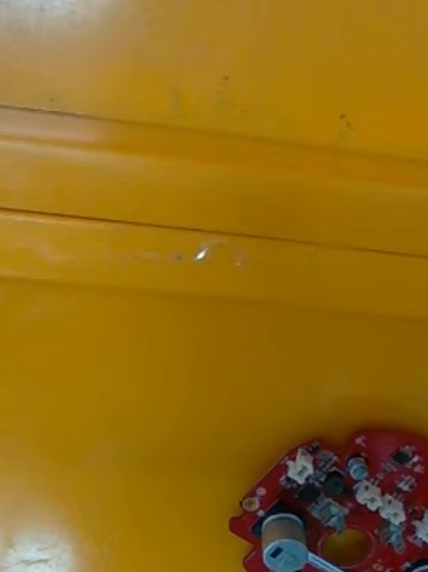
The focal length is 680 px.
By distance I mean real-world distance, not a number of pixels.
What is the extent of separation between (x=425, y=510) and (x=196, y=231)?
0.486ft

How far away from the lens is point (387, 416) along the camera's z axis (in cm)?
24.5

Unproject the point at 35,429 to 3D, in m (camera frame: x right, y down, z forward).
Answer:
(-0.063, 0.050, 0.233)

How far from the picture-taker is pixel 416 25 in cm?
21.4

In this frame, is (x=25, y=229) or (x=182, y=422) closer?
(x=25, y=229)

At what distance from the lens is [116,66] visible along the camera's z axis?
0.685 ft

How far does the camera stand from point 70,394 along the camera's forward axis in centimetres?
23.2

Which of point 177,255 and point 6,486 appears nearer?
point 177,255

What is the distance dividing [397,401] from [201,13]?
0.470 feet

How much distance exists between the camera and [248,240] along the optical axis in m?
0.158

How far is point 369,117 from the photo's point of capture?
0.219m

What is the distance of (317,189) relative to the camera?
6.18 inches

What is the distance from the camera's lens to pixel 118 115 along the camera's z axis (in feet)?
0.695

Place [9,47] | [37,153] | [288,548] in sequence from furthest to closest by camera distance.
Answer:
[288,548]
[9,47]
[37,153]

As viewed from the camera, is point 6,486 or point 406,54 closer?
point 406,54

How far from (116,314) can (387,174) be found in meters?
0.095

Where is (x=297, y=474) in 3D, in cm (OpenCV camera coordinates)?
(2.9, 6.5, 23.0)

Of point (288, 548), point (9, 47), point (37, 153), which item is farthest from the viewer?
point (288, 548)

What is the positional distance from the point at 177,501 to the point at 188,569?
0.031m

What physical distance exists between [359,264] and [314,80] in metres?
0.077

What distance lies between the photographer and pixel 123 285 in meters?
0.158

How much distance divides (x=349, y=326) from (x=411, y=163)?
2.21 inches

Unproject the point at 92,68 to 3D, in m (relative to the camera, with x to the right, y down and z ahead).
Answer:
(-0.036, -0.063, 0.208)
